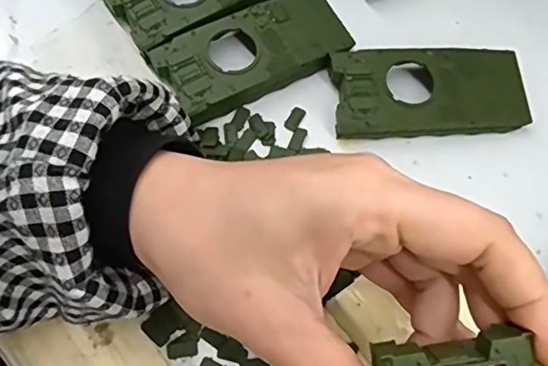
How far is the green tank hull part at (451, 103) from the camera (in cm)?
29.5
